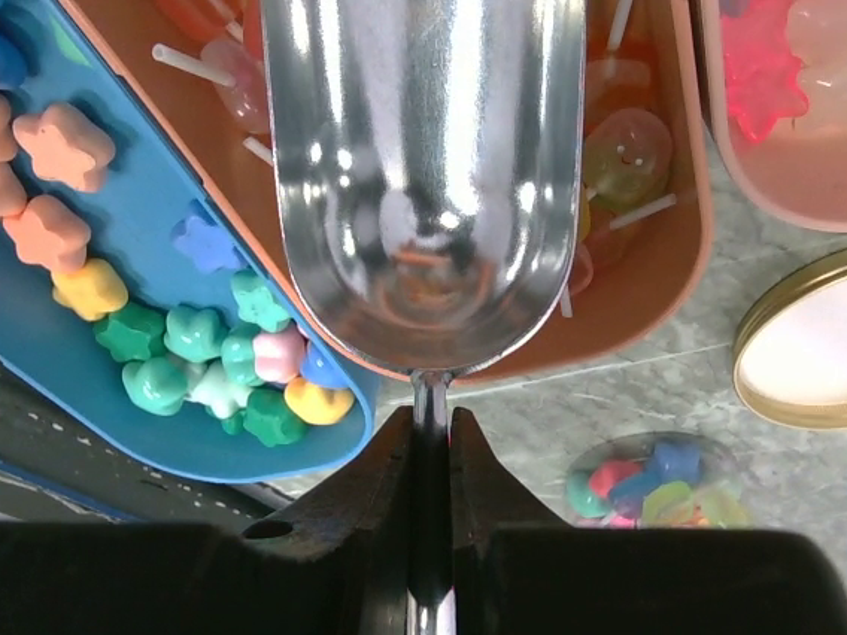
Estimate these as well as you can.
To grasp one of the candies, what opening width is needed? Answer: Roughly 0.8 inches.
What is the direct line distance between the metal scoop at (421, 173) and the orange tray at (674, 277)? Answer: My estimate is 2.7 inches.
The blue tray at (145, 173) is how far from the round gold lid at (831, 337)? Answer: The distance is about 9.0 inches.
